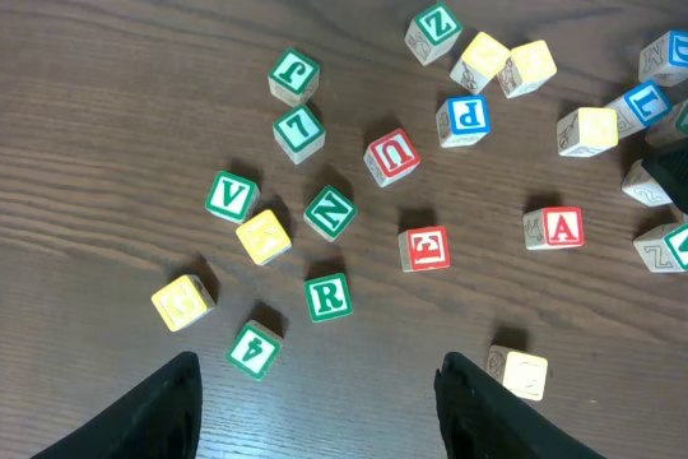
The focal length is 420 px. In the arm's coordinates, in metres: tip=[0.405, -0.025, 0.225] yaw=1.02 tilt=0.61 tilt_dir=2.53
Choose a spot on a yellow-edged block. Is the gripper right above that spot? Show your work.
Yellow-edged block: at (260, 233)
Spot straight below the gripper: (301, 319)
Offset right in the picture ~ -0.030 m
Offset up in the picture ~ 0.062 m
Picture right, in the arm's axes = (cos(yaw), sin(yaw)) = (cos(1.02), sin(1.02)) = (0.523, 0.852)
Picture up, in the arm's axes = (-sin(yaw), cos(yaw)) = (-0.852, 0.523)
Move = offset right * picture right + offset up * picture up = -0.030 * (0.523, 0.852) + 0.062 * (-0.852, 0.523) = (-0.069, 0.007) m
New position = tip + move = (0.405, -0.025) + (-0.069, 0.007) = (0.336, -0.018) m
Length of the move = sqrt((-0.069)**2 + 0.007**2) = 0.069 m
Lined up (within 0.02 m)? 0.069 >= 0.02, so no
